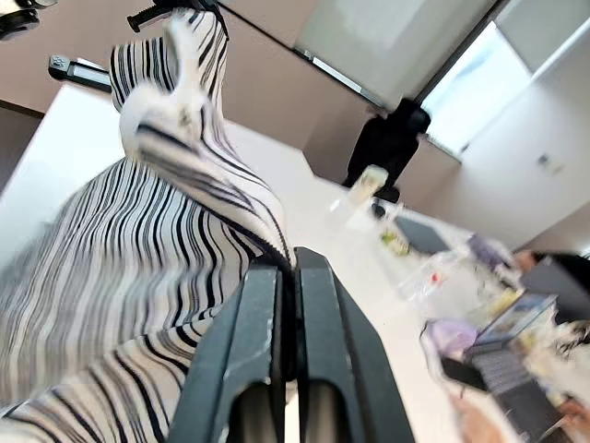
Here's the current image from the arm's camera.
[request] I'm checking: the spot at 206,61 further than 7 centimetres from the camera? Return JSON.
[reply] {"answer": true}
